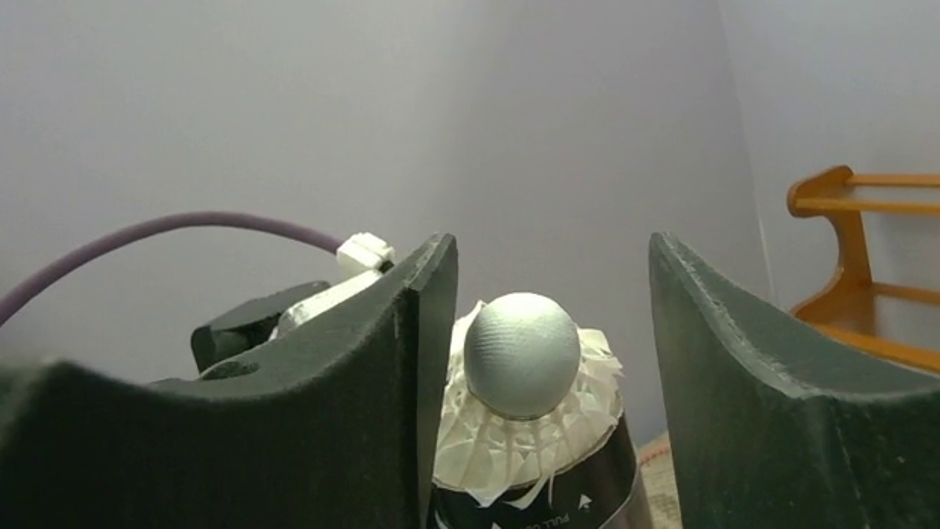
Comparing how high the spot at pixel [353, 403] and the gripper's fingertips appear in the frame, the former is lower.
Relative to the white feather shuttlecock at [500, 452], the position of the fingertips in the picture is higher.
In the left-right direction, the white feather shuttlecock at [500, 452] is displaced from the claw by 1.4 cm left.
